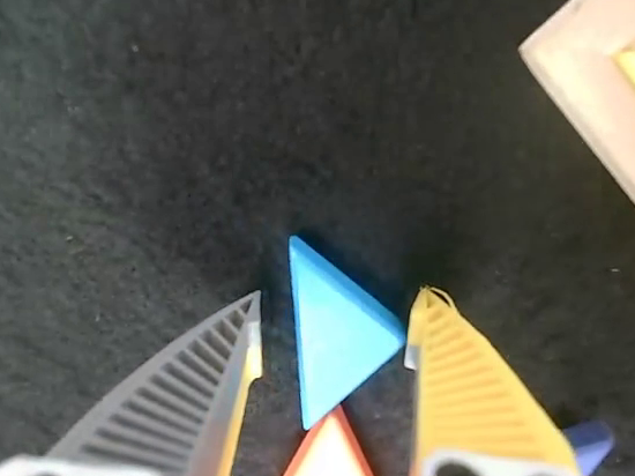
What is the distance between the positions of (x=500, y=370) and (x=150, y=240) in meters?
0.073

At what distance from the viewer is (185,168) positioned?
10.2 centimetres

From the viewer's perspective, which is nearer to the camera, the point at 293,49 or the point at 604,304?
the point at 293,49

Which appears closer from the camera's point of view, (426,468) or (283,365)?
(426,468)

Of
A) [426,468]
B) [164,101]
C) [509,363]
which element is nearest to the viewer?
[426,468]

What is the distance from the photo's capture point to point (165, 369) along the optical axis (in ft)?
0.317

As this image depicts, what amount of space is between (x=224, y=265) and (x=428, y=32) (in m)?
0.060

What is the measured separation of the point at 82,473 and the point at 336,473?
69 mm

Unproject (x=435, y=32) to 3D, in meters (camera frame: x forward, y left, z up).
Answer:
(0.092, -0.020, 0.036)

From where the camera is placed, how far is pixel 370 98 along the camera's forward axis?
0.097 meters

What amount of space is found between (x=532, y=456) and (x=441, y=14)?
0.236 ft

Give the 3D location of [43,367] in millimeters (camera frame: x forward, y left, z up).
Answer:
(123, 65, -31)

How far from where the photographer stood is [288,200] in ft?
0.346

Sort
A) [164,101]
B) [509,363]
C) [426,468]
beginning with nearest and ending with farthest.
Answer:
[426,468], [164,101], [509,363]

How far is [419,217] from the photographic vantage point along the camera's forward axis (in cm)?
10.7

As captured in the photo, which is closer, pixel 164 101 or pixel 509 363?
pixel 164 101

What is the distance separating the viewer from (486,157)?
0.102m

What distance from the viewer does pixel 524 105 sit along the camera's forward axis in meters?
0.098

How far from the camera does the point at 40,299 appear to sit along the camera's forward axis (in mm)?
115

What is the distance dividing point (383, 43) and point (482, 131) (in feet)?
0.081

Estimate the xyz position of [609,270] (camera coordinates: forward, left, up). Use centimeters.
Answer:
(11.2, -6.0, -0.7)

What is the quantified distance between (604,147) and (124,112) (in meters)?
0.089

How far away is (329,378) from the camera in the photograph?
11.4 centimetres
